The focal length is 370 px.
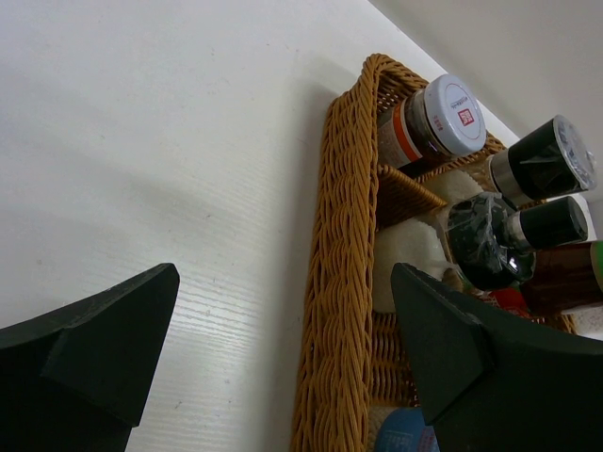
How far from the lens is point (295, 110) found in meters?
0.317

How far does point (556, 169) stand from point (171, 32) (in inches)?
11.79

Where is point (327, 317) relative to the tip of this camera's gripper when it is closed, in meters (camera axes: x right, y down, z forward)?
(0.026, 0.039, 0.085)

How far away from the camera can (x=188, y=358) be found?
204 mm

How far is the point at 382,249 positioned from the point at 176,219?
0.140m

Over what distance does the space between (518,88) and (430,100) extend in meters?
0.433

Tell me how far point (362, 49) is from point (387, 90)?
117 mm

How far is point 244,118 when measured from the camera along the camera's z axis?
0.923ft

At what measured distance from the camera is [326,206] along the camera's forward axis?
0.906 feet

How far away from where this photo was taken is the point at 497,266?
0.202 m

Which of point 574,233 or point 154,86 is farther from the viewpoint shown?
point 154,86

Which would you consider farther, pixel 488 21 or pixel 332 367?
pixel 488 21

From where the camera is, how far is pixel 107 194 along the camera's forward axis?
20.6 centimetres

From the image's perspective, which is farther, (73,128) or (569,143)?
(569,143)

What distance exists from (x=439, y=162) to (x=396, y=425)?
0.185 meters

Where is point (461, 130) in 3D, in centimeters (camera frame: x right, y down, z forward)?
(11.8, -7.1, 25.8)

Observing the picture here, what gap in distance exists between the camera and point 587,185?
266 mm

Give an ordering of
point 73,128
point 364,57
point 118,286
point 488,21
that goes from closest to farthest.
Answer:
point 118,286
point 73,128
point 364,57
point 488,21

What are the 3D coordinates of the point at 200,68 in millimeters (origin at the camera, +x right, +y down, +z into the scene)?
(-70, -122, 272)

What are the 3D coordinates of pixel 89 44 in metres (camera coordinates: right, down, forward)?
(-0.128, -0.117, 0.228)

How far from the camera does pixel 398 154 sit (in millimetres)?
283

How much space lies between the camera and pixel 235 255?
0.240 metres

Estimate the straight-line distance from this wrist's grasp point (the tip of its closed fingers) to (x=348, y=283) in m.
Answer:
0.079

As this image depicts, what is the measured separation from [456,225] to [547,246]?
0.047m

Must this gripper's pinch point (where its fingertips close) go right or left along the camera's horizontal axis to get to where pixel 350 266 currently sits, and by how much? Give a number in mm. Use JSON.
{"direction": "right", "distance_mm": 39}

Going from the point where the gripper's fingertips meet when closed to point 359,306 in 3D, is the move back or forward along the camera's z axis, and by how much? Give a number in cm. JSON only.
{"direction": "forward", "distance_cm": 5.8}

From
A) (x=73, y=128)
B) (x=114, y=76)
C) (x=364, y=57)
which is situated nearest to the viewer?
(x=73, y=128)
